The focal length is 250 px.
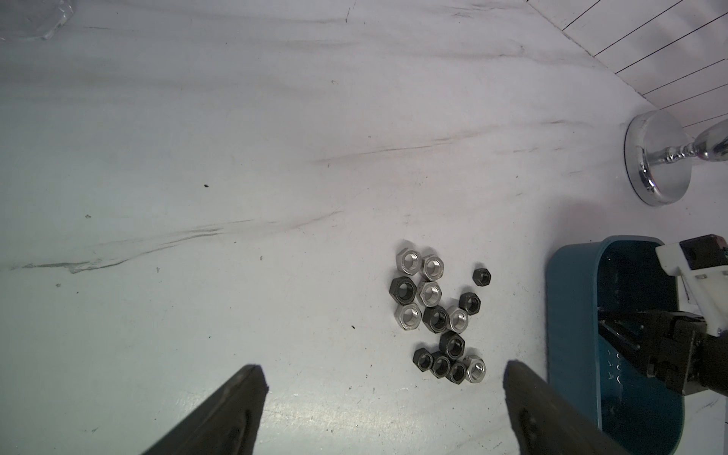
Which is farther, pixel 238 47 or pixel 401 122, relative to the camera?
pixel 401 122

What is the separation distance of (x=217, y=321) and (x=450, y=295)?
0.224m

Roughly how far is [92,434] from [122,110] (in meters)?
0.215

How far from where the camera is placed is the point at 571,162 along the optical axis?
1.199 feet

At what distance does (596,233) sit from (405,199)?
0.315 m

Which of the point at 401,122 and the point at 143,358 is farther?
the point at 401,122

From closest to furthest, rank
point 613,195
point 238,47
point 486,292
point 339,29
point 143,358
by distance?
1. point 143,358
2. point 238,47
3. point 339,29
4. point 486,292
5. point 613,195

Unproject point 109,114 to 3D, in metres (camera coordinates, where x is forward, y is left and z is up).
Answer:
(0.187, 0.195, 0.078)

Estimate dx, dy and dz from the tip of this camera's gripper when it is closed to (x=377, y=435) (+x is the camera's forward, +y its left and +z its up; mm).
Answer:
(149, -3, -136)

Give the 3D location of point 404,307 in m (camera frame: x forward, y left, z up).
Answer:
(0.251, -0.031, -0.073)

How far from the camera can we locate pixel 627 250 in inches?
12.89

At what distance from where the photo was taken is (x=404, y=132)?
0.274m

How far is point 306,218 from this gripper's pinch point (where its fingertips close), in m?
0.161

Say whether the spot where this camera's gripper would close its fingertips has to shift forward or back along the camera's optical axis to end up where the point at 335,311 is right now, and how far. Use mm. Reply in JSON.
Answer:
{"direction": "forward", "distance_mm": 142}

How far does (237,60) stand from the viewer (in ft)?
0.721

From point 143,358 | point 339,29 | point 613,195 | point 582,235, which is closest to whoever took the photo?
point 143,358

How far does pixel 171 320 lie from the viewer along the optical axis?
0.193m

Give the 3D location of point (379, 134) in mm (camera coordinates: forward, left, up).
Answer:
(263, -6, 90)

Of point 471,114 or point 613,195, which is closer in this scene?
point 471,114

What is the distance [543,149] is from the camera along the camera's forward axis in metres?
0.347

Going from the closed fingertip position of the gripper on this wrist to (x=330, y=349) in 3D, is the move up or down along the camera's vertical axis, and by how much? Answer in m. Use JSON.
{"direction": "down", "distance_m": 0.053}

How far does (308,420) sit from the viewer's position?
0.223m

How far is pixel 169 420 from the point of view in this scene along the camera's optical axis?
18.9cm

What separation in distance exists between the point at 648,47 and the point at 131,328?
681mm

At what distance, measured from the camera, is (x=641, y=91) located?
43.1 cm

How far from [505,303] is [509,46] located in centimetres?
31.1

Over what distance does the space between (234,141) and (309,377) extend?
0.202 m
